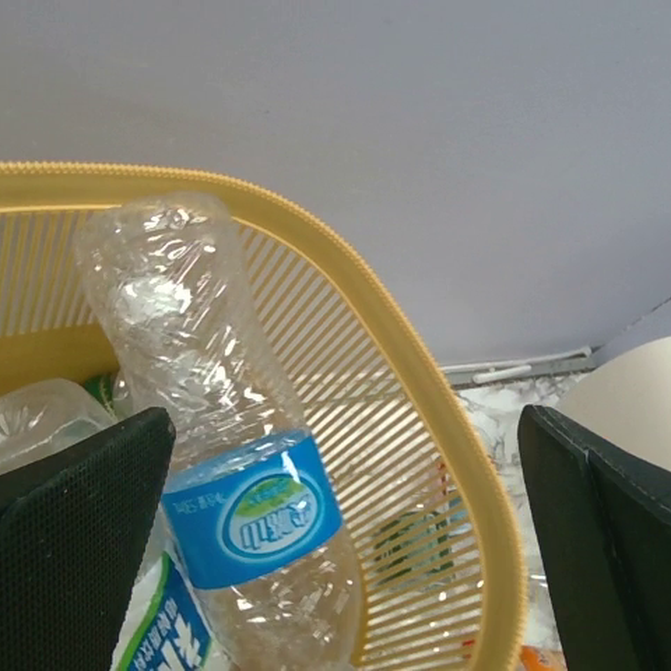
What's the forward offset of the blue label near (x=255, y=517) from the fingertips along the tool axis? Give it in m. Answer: 0.009 metres
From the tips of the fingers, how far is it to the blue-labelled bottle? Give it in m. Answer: 0.095 metres
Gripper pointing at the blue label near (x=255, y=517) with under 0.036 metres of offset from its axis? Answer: no
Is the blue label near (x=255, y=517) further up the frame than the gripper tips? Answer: no
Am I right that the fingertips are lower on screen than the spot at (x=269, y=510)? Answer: no
